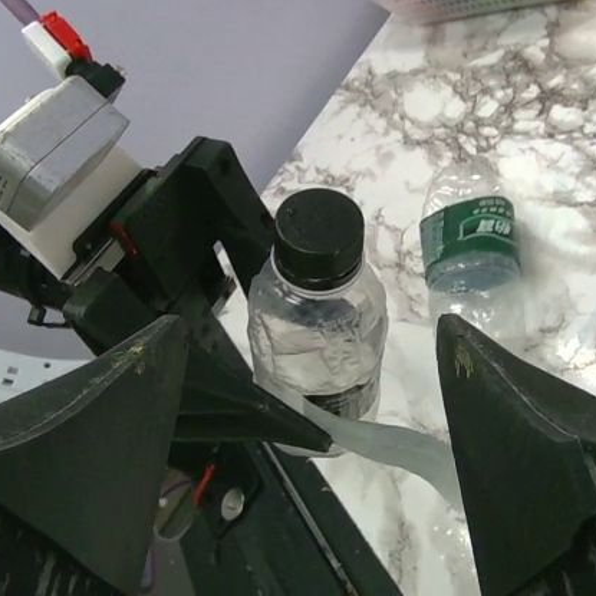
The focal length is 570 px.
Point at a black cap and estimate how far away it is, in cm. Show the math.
Location: (318, 221)
Endpoints: (316, 291), (322, 189)
Span in pixels = sqrt((322 - 316)**2 + (291 - 189)**2) = 102 px
True span ~ 3.4 cm
Depth = focal length * true span / span in pixels = 570 * 3.4 / 102 = 19.0 cm
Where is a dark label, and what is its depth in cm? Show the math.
Location: (474, 226)
Endpoints: (421, 242), (514, 226)
Span in pixels = sqrt((514 - 421)**2 + (242 - 226)**2) = 94 px
True span ~ 7.1 cm
Depth = focal length * true span / span in pixels = 570 * 7.1 / 94 = 43.1 cm
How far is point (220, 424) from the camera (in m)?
0.248
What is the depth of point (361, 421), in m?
0.239
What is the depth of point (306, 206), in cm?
18.6
